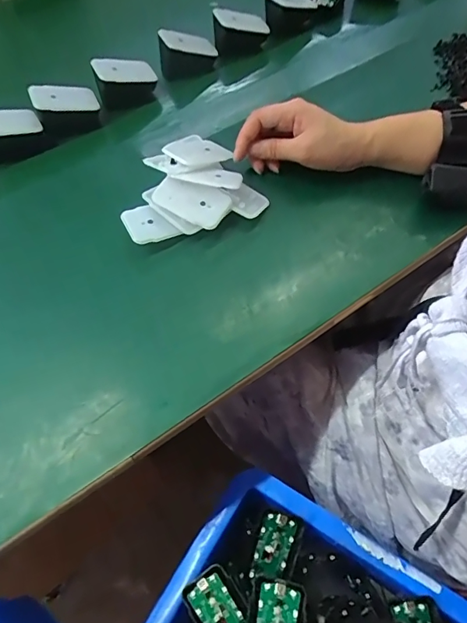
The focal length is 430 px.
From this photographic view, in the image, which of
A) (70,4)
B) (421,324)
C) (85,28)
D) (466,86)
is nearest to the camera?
(421,324)

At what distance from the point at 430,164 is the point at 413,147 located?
26 millimetres

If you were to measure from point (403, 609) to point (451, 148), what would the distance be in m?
0.41

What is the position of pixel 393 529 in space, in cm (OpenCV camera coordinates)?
(15.4, 21.0, 41.3)

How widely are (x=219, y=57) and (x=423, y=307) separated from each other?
0.38 m

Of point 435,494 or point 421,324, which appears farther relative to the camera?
point 435,494

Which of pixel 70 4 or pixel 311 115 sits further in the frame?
pixel 70 4

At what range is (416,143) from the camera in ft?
1.29

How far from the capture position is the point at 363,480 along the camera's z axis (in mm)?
420

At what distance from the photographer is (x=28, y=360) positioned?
53.2 cm

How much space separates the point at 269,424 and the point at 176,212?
0.27m

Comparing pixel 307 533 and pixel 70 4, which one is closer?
pixel 307 533

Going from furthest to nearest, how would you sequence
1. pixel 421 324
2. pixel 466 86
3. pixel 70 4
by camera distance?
pixel 70 4
pixel 466 86
pixel 421 324

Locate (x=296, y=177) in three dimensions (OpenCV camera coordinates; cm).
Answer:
(6.4, -13.5, 43.3)

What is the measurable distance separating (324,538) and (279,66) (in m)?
0.53

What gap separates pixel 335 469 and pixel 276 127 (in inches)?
13.66

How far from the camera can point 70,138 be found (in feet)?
1.55

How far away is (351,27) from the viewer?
22.55 inches

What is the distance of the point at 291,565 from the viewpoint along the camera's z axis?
1.273 feet

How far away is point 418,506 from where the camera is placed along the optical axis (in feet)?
1.28

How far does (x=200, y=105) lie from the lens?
50.2 cm

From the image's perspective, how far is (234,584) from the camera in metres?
0.39

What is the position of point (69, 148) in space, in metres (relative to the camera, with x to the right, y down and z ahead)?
(-0.180, -0.179, 0.469)
